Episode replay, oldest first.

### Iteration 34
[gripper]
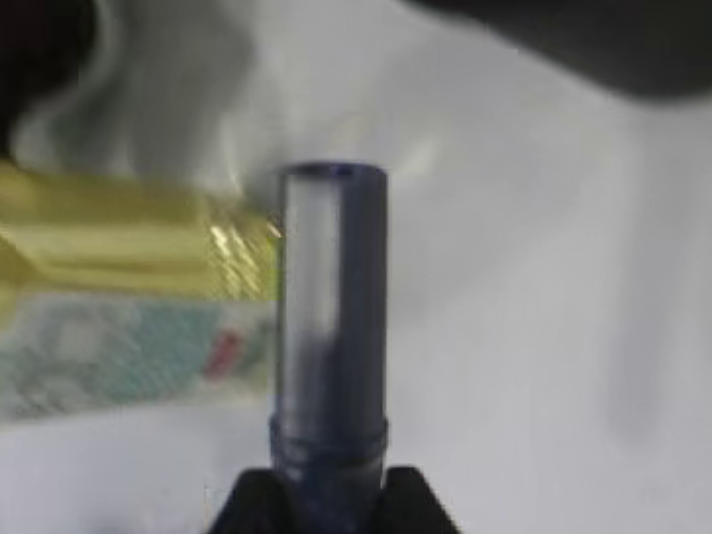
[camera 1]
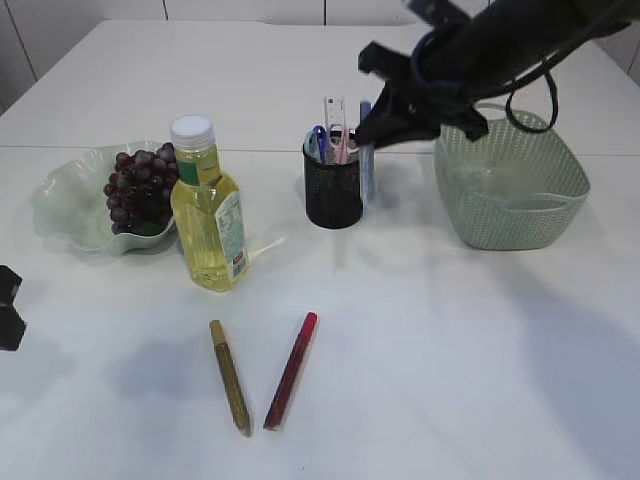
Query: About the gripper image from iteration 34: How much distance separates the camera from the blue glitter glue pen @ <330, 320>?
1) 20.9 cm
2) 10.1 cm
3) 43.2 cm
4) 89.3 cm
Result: 2)
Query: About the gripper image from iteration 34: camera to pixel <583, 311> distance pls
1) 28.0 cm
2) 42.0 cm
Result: 1)

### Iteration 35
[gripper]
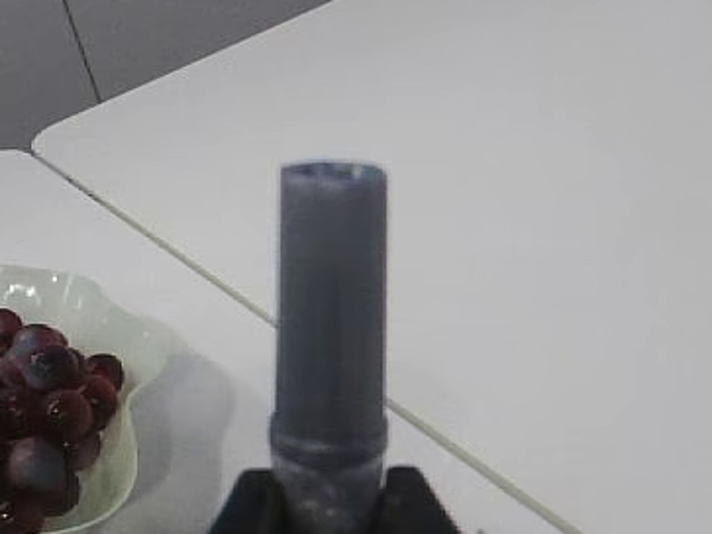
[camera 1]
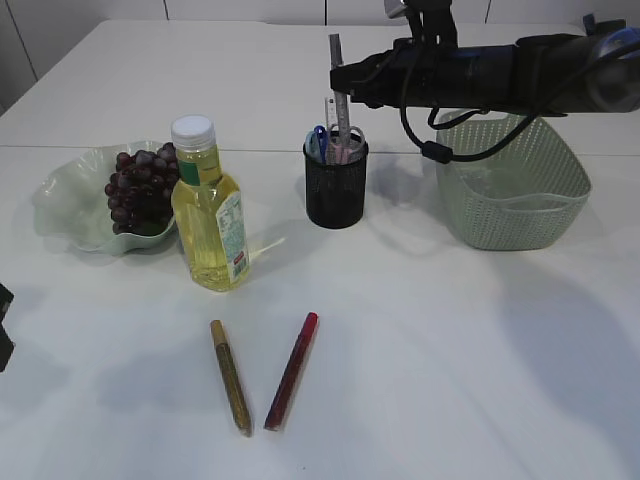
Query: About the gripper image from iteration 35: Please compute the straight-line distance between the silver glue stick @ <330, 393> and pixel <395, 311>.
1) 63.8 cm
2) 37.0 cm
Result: 2)
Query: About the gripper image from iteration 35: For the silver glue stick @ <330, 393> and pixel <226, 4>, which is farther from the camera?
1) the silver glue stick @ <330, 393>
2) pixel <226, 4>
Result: 2)
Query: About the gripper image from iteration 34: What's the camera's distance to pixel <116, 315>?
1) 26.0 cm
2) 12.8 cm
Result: 1)
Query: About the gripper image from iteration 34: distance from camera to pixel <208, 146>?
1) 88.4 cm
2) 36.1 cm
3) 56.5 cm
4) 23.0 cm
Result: 2)
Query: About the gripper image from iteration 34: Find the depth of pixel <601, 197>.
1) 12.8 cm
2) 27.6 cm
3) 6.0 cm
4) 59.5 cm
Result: 2)
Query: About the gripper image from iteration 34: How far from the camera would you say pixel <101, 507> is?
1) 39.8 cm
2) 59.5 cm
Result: 1)
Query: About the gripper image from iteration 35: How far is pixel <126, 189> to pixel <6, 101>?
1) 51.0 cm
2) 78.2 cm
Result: 1)
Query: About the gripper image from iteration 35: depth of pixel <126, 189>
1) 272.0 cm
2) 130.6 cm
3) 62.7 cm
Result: 3)
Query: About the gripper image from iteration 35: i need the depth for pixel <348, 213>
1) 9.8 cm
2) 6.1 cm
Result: 1)
